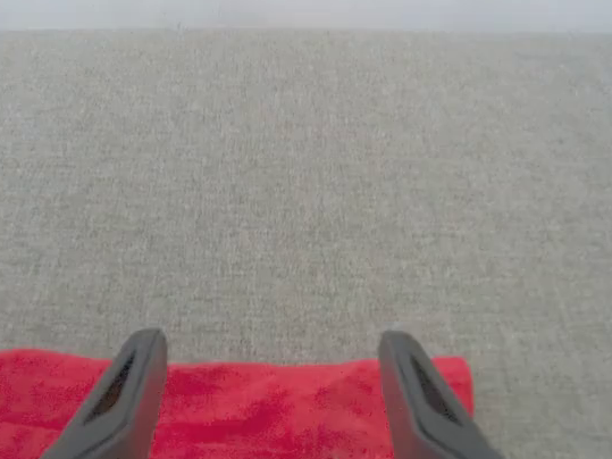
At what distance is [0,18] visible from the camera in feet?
1.44

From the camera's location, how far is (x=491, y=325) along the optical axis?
17.6cm

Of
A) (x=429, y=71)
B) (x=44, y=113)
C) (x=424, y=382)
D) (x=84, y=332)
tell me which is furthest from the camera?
(x=429, y=71)

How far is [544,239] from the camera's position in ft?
0.67

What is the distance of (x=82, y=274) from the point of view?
17.6 centimetres

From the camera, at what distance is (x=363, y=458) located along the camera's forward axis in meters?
0.14

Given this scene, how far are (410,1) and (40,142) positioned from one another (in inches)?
12.95

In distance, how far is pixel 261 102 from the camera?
0.845ft

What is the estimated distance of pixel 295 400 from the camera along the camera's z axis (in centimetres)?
14.4

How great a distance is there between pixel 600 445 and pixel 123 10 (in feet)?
1.42

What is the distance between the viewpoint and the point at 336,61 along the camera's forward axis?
0.29 m

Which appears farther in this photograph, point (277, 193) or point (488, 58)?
point (488, 58)

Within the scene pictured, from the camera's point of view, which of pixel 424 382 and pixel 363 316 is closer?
pixel 424 382

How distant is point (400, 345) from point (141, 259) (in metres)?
0.11

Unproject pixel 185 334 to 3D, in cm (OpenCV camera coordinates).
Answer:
(-3.6, 3.1, 16.3)

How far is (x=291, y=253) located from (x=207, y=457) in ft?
0.25

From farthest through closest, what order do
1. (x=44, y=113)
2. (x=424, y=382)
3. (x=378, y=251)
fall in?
1. (x=44, y=113)
2. (x=378, y=251)
3. (x=424, y=382)

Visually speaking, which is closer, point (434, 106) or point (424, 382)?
point (424, 382)

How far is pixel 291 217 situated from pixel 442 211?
5.6 centimetres

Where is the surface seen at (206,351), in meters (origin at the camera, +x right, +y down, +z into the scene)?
(-0.029, 0.036, 0.159)

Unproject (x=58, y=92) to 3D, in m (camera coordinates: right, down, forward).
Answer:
(-0.114, -0.063, 0.255)

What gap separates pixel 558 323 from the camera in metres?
0.18

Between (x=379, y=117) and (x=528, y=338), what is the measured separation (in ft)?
0.40
